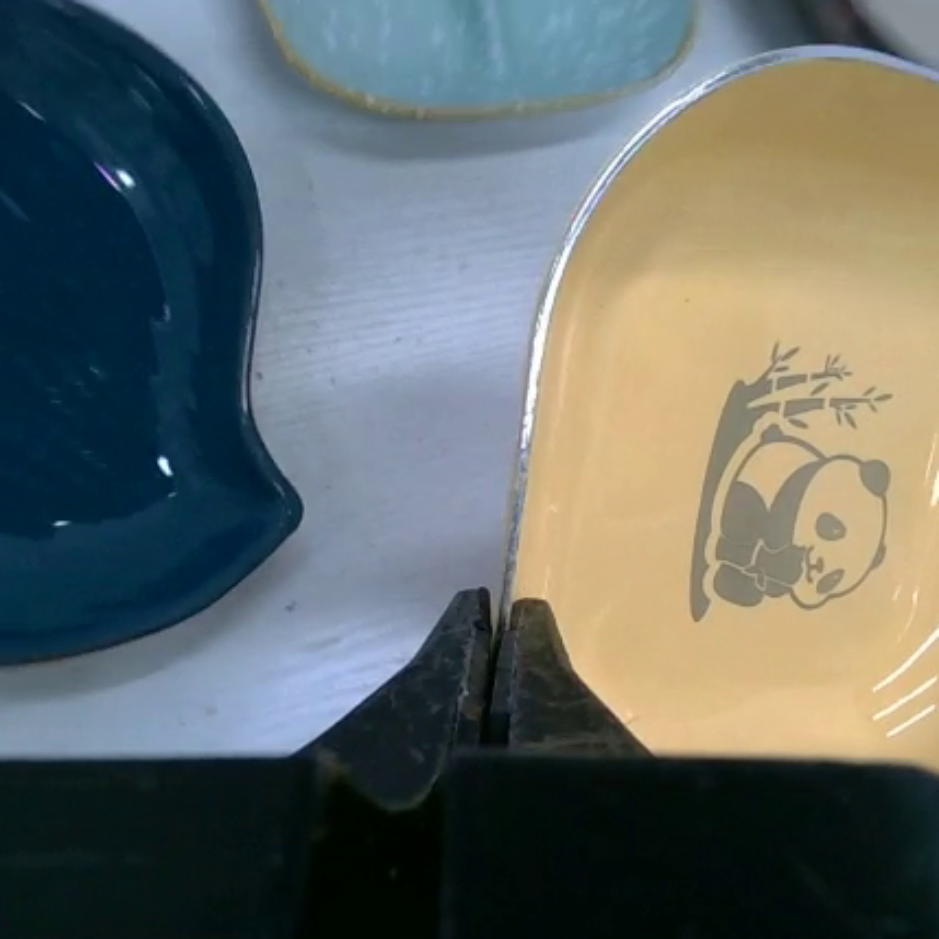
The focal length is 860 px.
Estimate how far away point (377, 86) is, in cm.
26.0
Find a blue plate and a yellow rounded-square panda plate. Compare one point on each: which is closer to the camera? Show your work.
Blue plate: at (401, 51), depth ≈ 26.6 cm
Yellow rounded-square panda plate: at (876, 364), depth ≈ 17.6 cm
Depths: 17.6 < 26.6
Closer: yellow rounded-square panda plate
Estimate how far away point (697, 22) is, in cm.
29.7
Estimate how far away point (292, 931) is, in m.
0.04
